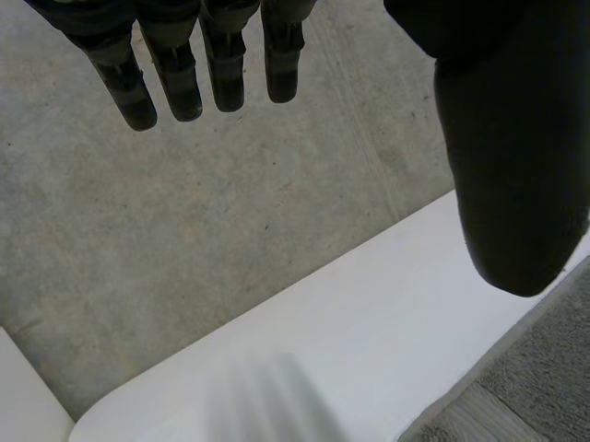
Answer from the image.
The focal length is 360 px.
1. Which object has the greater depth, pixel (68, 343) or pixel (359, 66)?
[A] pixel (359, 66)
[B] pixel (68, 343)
[A]
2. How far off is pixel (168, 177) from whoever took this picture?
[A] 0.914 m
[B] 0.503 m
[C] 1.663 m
[B]
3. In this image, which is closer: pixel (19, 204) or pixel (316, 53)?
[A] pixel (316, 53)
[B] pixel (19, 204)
[B]
